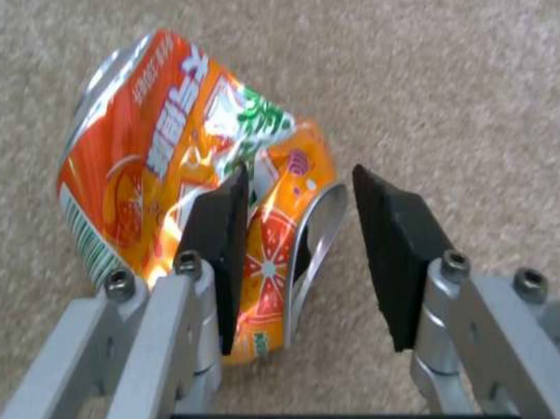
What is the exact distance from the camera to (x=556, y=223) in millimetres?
173

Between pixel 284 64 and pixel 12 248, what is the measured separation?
0.484ft

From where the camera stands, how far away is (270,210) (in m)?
0.122

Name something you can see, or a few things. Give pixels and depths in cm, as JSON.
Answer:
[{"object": "crushed orange can", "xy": [176, 175], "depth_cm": 12.9}]

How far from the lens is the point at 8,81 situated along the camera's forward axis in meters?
0.170

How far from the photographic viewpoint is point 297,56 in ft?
0.616

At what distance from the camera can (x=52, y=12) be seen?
0.604 ft

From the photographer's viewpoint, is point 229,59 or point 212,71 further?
point 229,59

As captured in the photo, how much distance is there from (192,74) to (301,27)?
3.42 inches

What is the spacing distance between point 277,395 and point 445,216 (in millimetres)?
104

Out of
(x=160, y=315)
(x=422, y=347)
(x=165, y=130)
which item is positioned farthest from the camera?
(x=165, y=130)

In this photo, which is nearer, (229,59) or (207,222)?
(207,222)

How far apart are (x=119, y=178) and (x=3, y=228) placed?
0.079 meters

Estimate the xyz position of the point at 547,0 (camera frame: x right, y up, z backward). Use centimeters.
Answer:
(17.1, 10.0, -21.3)

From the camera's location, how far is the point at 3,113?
16.5 centimetres

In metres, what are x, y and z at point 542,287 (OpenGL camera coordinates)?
(0.059, -0.013, -0.076)

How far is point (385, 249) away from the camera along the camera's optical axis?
4.14 inches

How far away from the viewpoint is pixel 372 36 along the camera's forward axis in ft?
0.642
